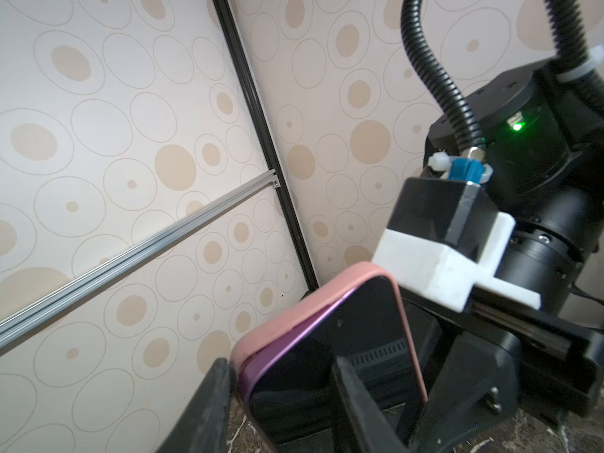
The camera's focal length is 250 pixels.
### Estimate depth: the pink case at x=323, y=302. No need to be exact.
It's roughly 9 cm from the lens.

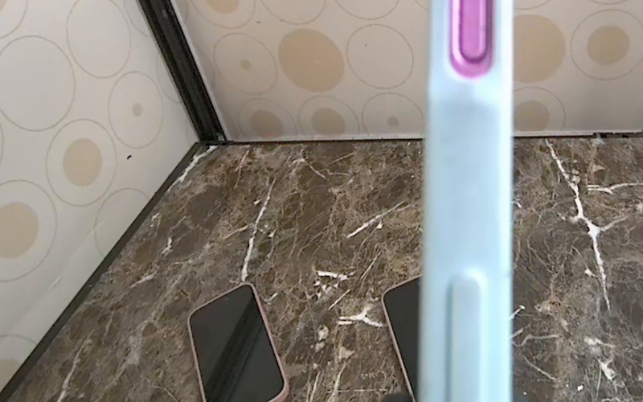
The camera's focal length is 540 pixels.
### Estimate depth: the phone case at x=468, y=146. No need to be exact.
It's roughly 6 cm from the lens.

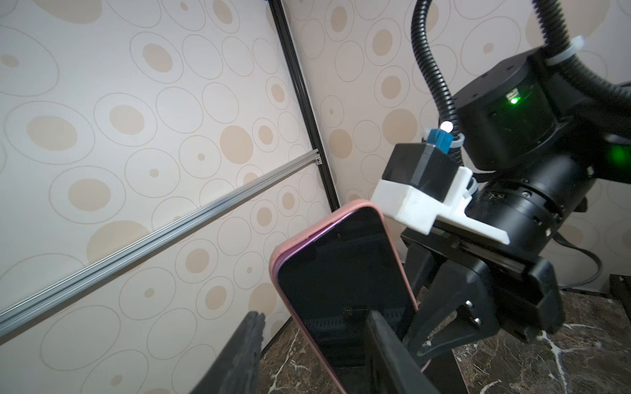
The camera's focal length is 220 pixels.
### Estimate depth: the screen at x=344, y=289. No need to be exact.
It's roughly 14 cm from the lens.

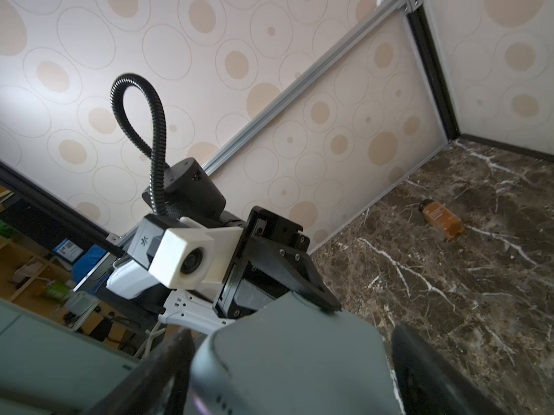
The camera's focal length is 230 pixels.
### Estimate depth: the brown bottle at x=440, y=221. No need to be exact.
It's roughly 51 cm from the lens.

